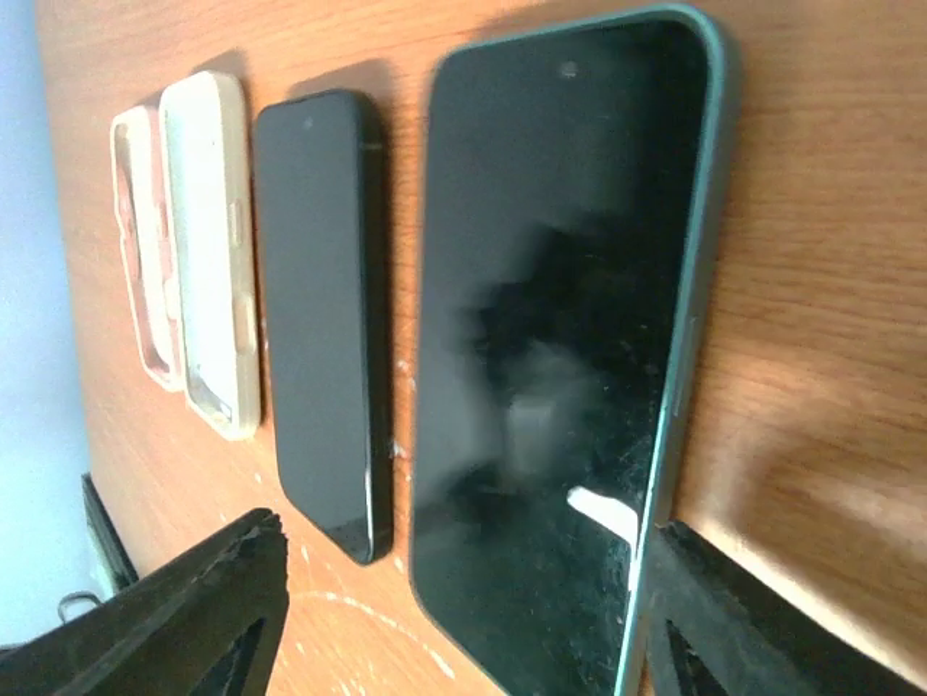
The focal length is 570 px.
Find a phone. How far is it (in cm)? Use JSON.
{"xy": [316, 144], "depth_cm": 16.4}
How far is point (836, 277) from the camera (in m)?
0.081
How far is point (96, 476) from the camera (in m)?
0.676
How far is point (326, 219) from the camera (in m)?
0.167
